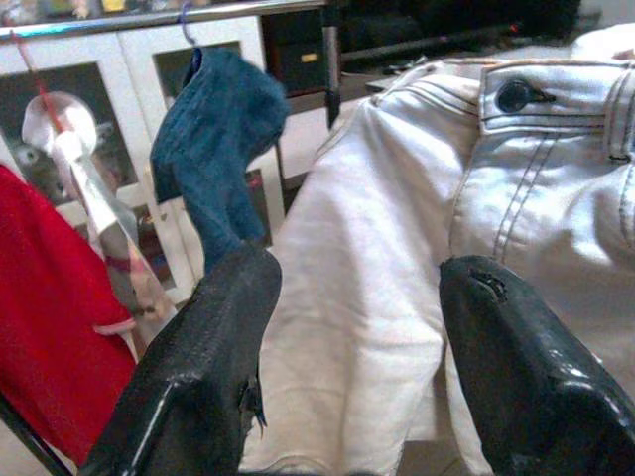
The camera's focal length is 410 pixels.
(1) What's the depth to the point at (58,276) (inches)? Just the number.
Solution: 18.2
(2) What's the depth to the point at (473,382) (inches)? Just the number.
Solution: 3.1
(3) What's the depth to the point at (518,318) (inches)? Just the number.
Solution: 2.7
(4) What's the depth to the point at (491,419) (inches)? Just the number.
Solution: 2.8
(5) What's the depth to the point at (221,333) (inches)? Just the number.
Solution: 2.6
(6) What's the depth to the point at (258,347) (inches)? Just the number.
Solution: 3.5
